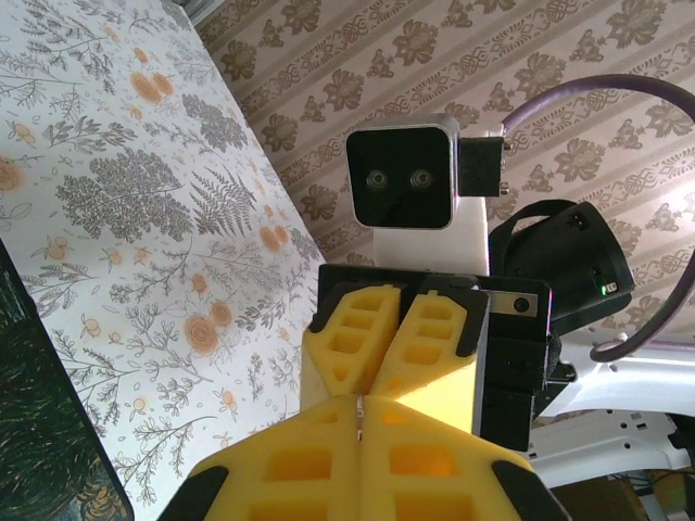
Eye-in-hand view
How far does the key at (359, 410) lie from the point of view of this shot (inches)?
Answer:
Maybe 3 inches.
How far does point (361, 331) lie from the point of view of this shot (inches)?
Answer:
Maybe 5 inches.
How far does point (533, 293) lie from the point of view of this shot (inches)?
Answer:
Maybe 7 inches.
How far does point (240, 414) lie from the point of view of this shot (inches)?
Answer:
Maybe 16 inches.
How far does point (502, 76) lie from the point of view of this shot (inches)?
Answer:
Maybe 25 inches.
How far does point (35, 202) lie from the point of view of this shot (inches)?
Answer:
Maybe 12 inches.
